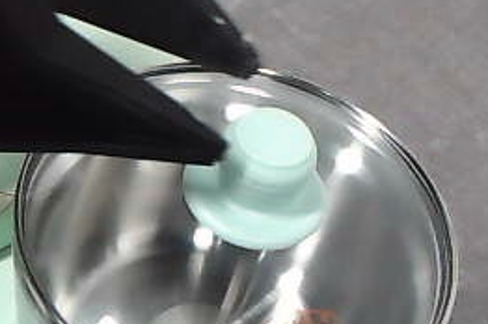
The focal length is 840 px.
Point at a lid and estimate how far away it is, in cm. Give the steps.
Location: (254, 295)
Edges: (17, 235), (453, 271)
Apparent size = sqrt((453 - 17)^2 + (271 - 235)^2) = 437 px
Physical size ≈ 15.3 cm
Depth = focal length * physical size / apparent size = 840 * 15.3 / 437 = 29.4 cm
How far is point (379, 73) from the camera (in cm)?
59.3
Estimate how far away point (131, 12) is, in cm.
26.1
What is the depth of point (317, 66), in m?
0.584
